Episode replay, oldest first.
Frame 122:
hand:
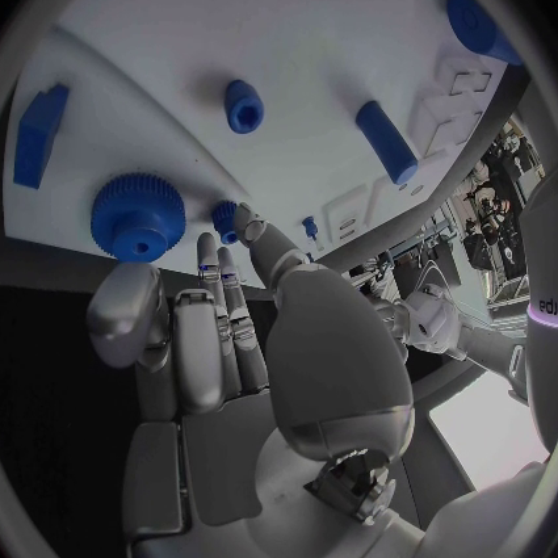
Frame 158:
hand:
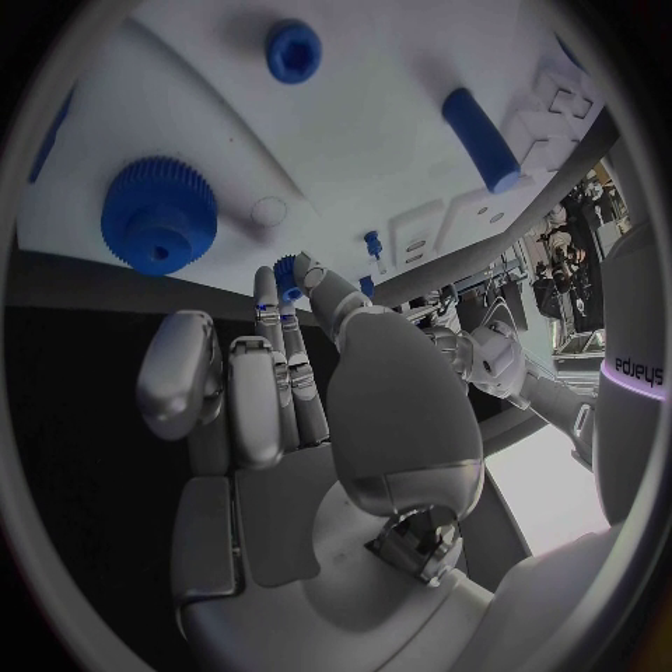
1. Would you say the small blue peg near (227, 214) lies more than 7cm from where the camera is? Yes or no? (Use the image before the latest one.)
yes
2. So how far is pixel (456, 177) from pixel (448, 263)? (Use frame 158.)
29.1cm
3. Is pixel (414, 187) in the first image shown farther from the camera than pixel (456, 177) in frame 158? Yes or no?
yes
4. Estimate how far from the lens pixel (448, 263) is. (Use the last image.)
35.0cm
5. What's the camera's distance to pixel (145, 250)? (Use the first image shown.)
8.9cm
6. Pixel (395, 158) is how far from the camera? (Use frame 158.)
8.7cm
